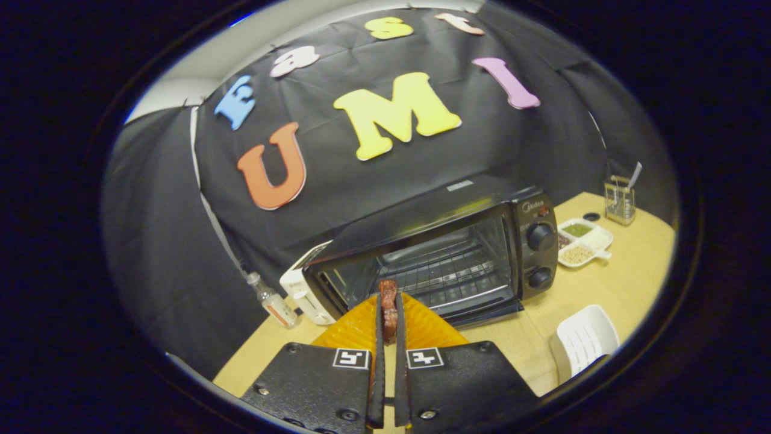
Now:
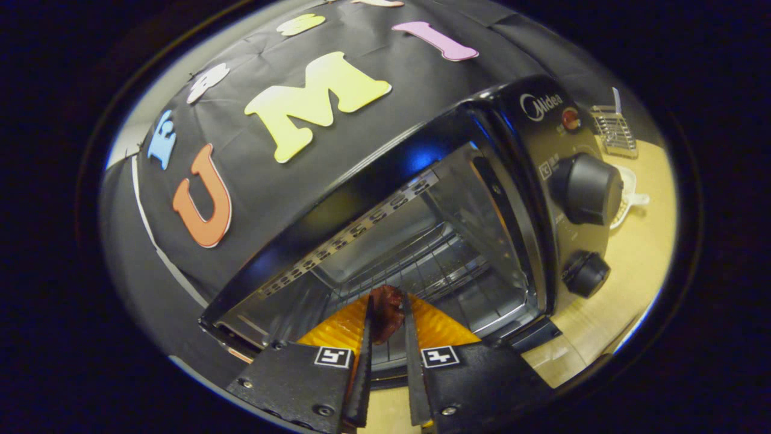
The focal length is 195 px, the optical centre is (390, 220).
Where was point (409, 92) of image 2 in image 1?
[474, 130]
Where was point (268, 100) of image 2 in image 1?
[358, 103]
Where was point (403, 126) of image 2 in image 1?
[462, 158]
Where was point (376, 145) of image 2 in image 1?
[439, 168]
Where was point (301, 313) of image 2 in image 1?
[364, 275]
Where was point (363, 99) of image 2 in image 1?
[437, 128]
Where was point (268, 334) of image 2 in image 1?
[346, 283]
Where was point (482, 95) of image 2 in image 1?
[511, 198]
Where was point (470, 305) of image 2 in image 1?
[477, 285]
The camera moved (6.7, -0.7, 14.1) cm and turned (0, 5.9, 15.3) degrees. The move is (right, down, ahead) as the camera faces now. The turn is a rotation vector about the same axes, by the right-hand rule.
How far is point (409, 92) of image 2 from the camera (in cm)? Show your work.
Match in image 1: (474, 130)
Lens distortion: too large to triangulate
Depth ~ 36.7 cm
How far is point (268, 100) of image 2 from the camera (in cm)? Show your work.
Match in image 1: (358, 103)
Lens distortion: too large to triangulate
Depth ~ 34.6 cm
